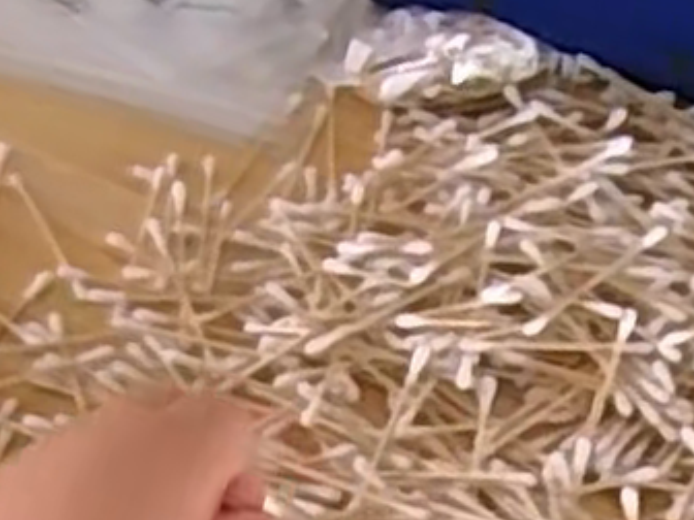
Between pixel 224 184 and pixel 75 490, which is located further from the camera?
pixel 224 184

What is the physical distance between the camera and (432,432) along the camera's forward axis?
569mm

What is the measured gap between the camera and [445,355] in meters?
0.578

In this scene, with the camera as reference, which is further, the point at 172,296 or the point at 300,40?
the point at 300,40

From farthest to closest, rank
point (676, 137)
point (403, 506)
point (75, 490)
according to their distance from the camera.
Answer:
point (676, 137) → point (403, 506) → point (75, 490)

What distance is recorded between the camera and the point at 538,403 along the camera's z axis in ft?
1.909

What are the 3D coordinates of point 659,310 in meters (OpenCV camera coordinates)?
(0.118, 0.019, 0.588)

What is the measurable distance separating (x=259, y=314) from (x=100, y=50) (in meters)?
0.166

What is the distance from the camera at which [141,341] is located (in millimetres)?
583

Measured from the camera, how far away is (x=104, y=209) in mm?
627

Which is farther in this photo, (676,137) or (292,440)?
(676,137)

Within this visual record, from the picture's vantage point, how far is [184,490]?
401mm

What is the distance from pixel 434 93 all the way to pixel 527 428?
157 mm

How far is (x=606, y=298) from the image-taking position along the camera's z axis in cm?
59.0

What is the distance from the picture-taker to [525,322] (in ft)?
1.910

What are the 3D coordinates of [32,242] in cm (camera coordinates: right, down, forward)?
(-12.7, -0.7, 61.4)

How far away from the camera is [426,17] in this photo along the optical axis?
645 millimetres

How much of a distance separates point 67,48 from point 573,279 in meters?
0.254

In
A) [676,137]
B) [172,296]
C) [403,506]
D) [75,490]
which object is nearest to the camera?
[75,490]

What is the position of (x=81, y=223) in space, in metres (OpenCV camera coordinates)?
(-0.108, -0.015, 0.622)

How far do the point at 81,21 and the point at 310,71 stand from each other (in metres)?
0.111

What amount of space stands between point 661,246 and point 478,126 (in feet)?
0.304

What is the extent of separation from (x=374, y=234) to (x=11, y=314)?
14.3 centimetres
